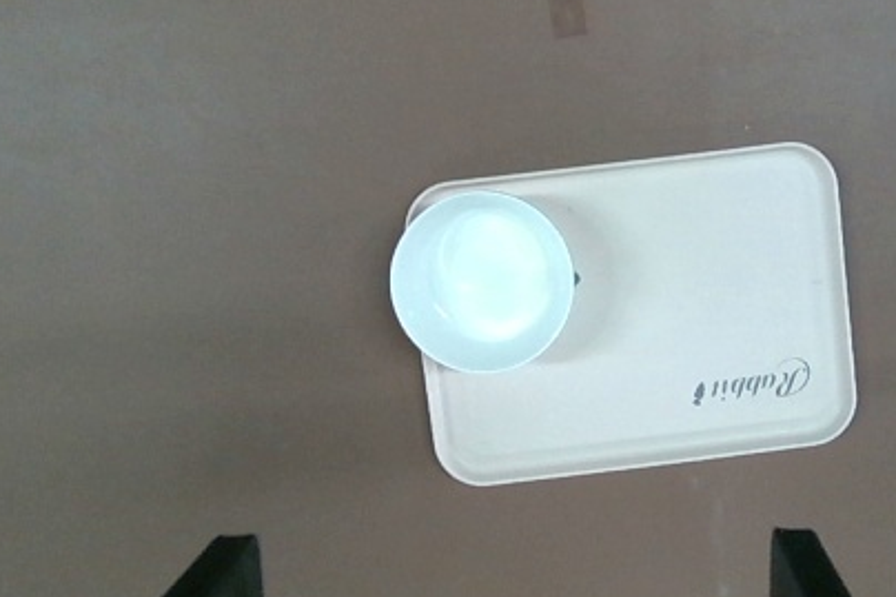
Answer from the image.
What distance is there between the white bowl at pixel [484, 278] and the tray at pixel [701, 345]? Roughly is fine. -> ~163 mm
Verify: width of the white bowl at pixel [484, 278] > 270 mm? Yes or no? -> no
